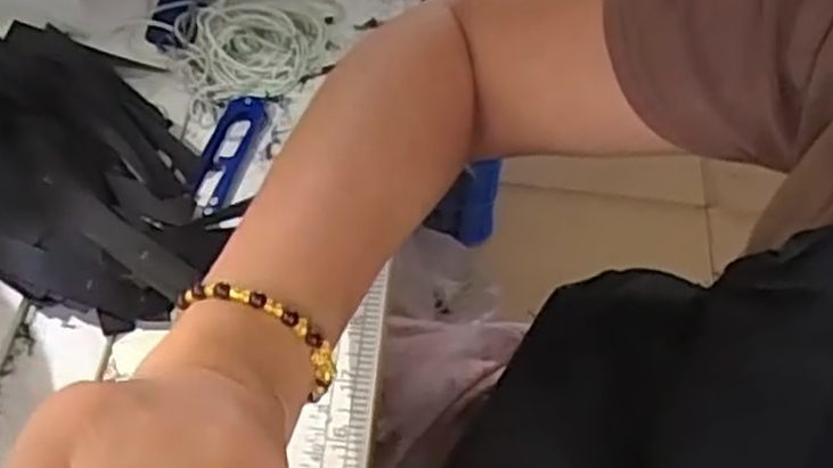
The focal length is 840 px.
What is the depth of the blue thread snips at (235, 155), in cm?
43.4
